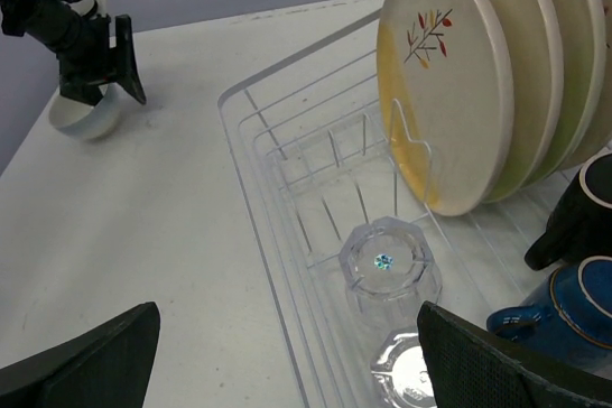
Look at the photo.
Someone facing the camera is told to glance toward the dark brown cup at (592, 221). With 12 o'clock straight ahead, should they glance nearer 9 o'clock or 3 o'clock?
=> 9 o'clock
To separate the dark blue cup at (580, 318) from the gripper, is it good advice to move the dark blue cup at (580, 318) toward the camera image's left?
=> no
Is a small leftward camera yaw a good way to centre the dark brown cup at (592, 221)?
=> no
